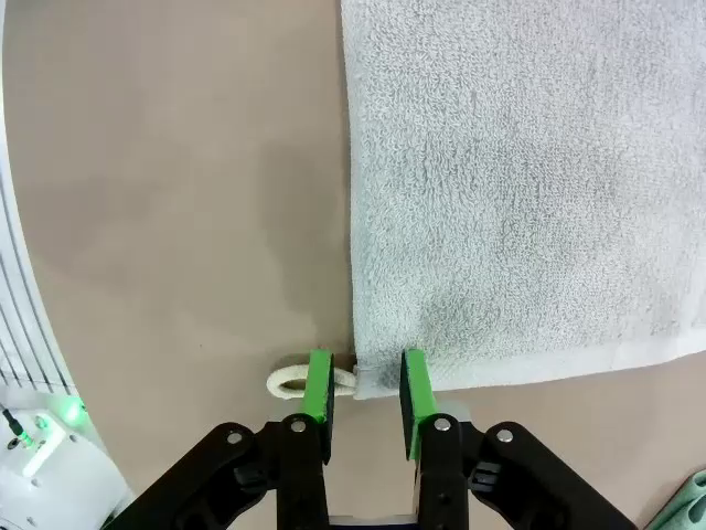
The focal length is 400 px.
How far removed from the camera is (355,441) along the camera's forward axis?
0.587ft

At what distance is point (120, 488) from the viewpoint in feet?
1.21

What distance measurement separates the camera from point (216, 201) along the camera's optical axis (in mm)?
134

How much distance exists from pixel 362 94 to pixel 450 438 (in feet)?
0.35

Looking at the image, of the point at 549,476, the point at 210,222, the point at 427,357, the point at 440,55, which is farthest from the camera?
the point at 427,357

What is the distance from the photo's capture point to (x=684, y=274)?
0.15m

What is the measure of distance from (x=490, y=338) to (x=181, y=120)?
0.475 feet

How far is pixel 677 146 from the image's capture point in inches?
4.94

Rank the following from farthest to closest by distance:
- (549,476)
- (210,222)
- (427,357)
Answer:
(427,357)
(210,222)
(549,476)

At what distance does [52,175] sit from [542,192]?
19.2 centimetres

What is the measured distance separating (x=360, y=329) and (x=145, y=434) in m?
0.13

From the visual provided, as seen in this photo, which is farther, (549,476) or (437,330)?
(437,330)

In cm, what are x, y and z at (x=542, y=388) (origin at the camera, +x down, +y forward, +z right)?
(5.5, 17.1, 8.9)

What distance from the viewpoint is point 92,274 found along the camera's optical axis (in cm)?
14.4

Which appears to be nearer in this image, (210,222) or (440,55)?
(440,55)

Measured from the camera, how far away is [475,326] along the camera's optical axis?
6.13 inches

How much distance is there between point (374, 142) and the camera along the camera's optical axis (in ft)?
0.42

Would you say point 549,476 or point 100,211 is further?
point 100,211

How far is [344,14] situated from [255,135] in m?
0.05

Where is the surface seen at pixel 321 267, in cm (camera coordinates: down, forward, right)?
(-0.1, 14.5, -1.2)

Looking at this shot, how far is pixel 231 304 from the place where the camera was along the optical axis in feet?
0.49

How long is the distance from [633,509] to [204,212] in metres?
0.38

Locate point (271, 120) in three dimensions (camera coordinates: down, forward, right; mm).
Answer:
(-50, 125, -27)
